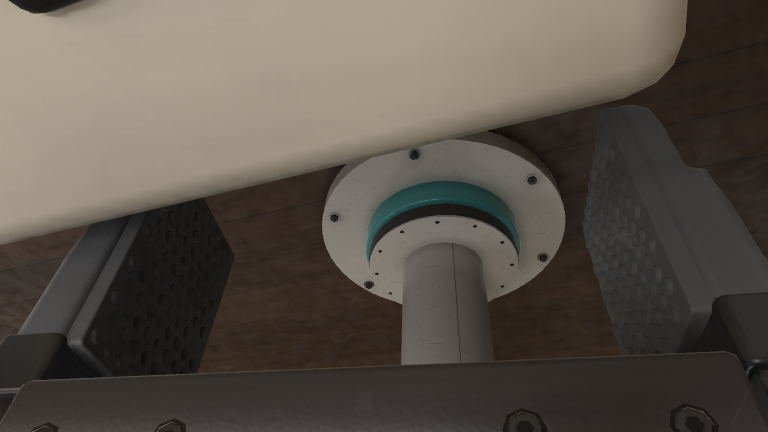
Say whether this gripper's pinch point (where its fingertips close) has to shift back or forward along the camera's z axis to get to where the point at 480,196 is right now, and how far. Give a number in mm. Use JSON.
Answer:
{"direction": "forward", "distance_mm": 927}

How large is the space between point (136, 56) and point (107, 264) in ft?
0.172

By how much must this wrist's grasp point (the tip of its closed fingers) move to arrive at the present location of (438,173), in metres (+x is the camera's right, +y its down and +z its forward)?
(0.108, -0.080, 0.928)

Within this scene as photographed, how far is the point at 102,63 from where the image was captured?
0.064 meters

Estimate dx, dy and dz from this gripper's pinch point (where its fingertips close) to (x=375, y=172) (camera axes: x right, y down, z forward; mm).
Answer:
(-19, -82, 933)

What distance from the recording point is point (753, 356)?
0.219ft

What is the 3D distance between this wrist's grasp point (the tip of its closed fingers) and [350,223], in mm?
1043

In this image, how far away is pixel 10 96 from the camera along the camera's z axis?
68mm

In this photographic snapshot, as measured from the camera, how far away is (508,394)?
6.2 centimetres

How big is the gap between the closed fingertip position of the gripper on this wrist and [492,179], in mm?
961

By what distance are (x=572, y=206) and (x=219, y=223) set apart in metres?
0.816

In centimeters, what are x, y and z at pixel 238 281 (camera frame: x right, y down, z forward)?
(-38.9, 17.5, 141.1)

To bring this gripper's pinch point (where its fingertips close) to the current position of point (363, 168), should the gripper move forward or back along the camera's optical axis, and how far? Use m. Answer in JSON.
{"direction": "forward", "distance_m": 0.927}

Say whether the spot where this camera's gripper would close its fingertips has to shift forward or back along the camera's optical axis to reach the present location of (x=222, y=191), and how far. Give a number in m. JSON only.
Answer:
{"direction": "back", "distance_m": 0.049}

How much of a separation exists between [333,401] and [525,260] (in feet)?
3.997

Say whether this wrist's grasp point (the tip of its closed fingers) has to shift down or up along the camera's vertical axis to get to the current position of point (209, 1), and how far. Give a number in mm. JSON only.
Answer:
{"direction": "up", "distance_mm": 18}

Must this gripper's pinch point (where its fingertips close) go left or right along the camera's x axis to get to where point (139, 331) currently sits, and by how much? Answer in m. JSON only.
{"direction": "left", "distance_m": 0.050}

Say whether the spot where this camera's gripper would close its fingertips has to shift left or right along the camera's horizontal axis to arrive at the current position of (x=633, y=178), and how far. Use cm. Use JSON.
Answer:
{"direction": "right", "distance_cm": 4.3}

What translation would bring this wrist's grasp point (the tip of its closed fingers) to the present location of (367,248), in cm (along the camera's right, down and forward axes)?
(-3.8, 7.6, 101.6)

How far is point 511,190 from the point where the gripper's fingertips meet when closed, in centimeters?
98.8
